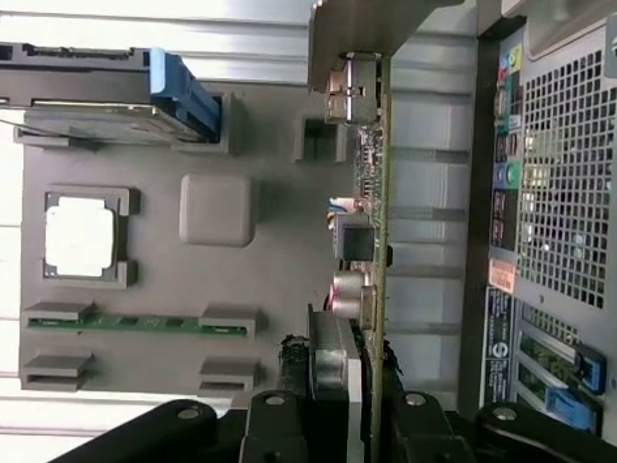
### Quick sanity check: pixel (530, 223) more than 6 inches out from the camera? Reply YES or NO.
YES

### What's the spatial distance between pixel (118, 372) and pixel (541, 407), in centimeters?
26.5 centimeters

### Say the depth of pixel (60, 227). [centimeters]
32.4 centimeters

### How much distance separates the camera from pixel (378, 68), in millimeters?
118 millimeters

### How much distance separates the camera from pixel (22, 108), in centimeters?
19.3 centimeters

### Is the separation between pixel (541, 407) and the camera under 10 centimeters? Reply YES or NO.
NO

